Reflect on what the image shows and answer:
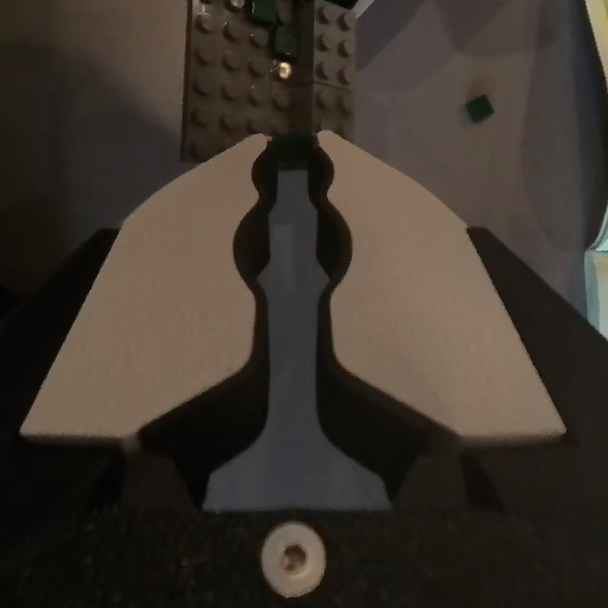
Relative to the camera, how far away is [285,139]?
0.449ft

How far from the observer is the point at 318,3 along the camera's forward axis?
136mm

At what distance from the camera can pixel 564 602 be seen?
0.055 meters

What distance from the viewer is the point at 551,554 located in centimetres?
5.7

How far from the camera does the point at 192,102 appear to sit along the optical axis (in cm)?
12.9

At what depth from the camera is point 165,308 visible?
0.082 meters

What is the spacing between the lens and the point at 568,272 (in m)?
0.208

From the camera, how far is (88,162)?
18.1cm
